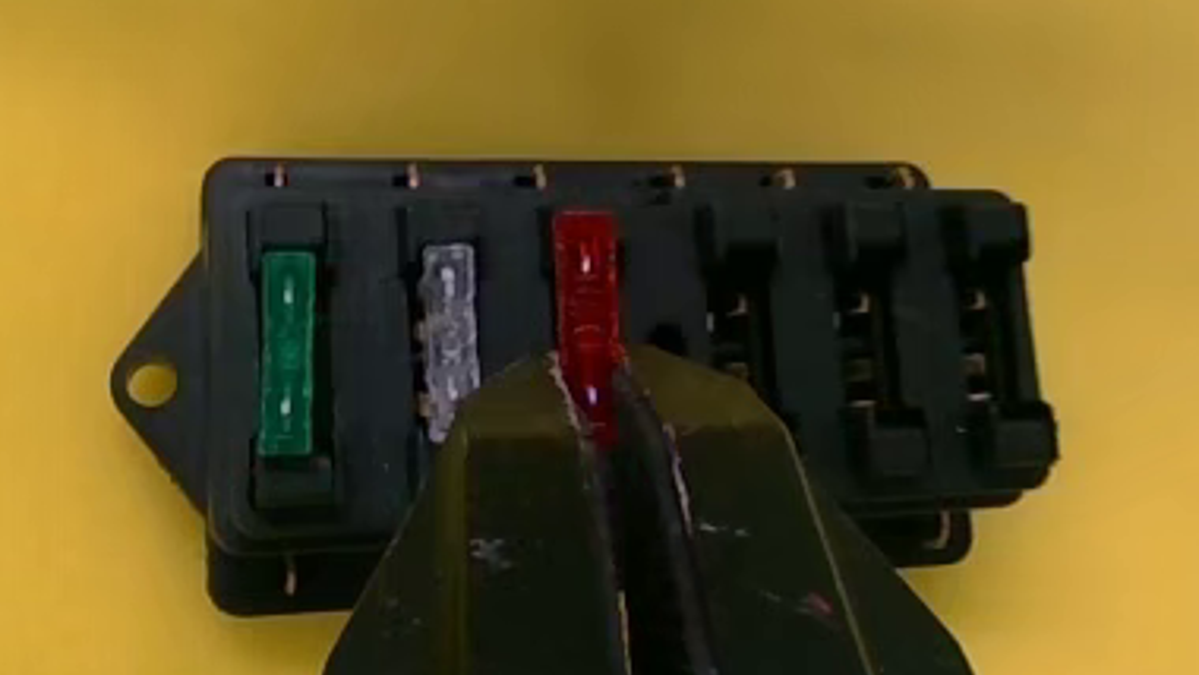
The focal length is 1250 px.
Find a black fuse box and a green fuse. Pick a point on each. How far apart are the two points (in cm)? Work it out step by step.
Black fuse box: pixel (862, 288), depth ≈ 13.5 cm
Green fuse: pixel (285, 269), depth ≈ 11.9 cm
Gap in the image plane ≈ 6.0 cm
Depth gap = 13.5 - 11.9 = 1.6 cm
Distance = sqrt(gap in the image plane^2 + depth gap^2) = sqrt(6.0^2 + 1.6^2) = 6.2 cm
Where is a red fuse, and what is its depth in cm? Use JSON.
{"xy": [582, 238], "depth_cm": 10.6}
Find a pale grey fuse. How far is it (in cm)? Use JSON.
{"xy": [449, 285], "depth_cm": 12.2}
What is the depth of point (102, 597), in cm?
12.4
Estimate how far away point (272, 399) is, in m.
0.115
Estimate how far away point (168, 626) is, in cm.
12.4
